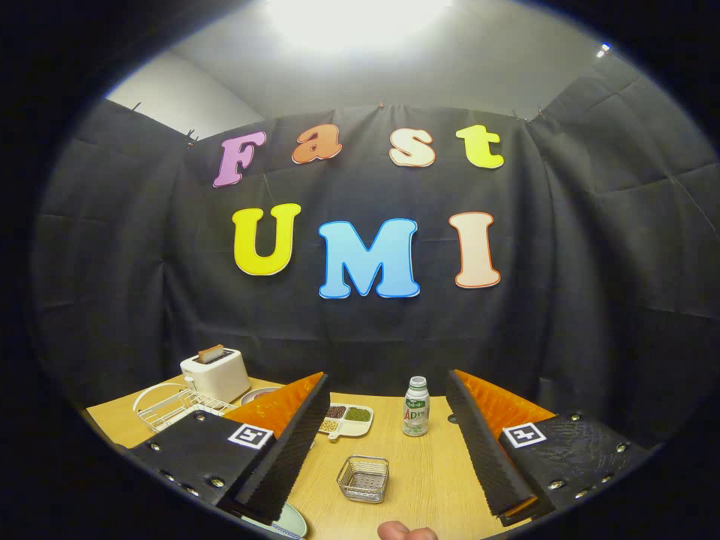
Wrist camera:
- Work out how far the black cloth wall seen at column 581, row 300 is from the camera's viewpoint. In inches, please. Answer in a sentence.
- In camera coordinates, the black cloth wall seen at column 581, row 300 has a depth of 21.5 in.
- Camera distance of the small white bottle seen at column 415, row 406, in inches? Answer in a sentence.
- In this image, the depth of the small white bottle seen at column 415, row 406 is roughly 17.5 in.
- How far does the camera sit from point column 429, row 376, in inches? Answer in a sentence.
- The distance from the camera to point column 429, row 376 is 30.5 in.
- So which is further, point column 452, row 209 or the white toaster seen at column 215, row 375? Answer in a sentence.
- Of the pair point column 452, row 209 and the white toaster seen at column 215, row 375, the one farther out is point column 452, row 209.
- Give the depth of point column 497, row 250 relative to the camera. In inches, please. Answer in a sentence.
- In this image, the depth of point column 497, row 250 is roughly 30.0 in.
